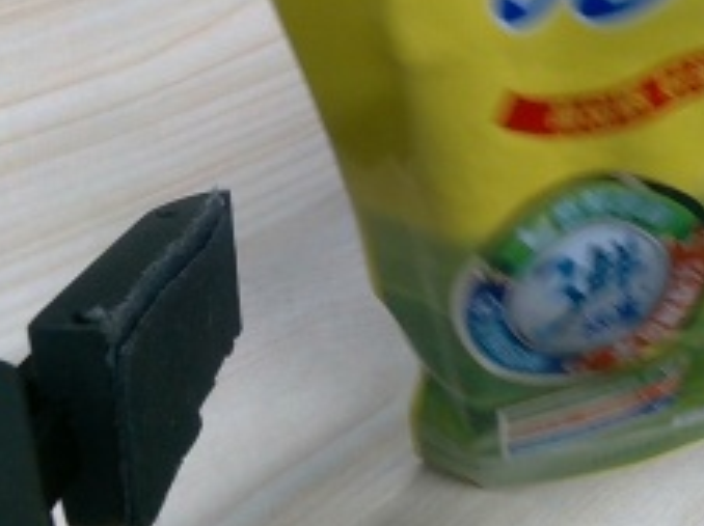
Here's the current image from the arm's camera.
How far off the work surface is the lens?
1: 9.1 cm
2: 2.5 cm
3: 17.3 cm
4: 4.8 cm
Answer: 3
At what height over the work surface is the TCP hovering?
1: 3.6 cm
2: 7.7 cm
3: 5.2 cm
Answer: 2
